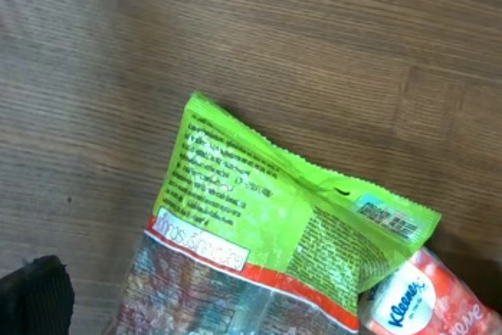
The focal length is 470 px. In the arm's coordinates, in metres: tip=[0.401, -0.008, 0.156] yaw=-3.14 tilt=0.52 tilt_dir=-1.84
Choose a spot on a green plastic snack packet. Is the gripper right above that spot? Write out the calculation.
Green plastic snack packet: at (278, 235)
Going straight down, the gripper lands at: (263, 197)
Error right in the image ≈ 0.007 m
Error up in the image ≈ -0.017 m
Image right, in the arm's axes = (cos(yaw), sin(yaw)) = (cos(-3.14), sin(-3.14)) = (-1.000, -0.002)
Image up, in the arm's axes = (-sin(yaw), cos(yaw)) = (0.002, -1.000)
Move = error right × image right + error up × image up = 0.007 × (-1.000, -0.002) + (-0.017) × (0.002, -1.000) = (-0.007, 0.017) m
New position = tip + move = (0.401, -0.008) + (-0.007, 0.017) = (0.394, 0.009) m
Length of the move = √((-0.007)² + 0.017²) = 0.018 m
Lined up (within 0.02 m)? 0.018 < 0.02, so yes
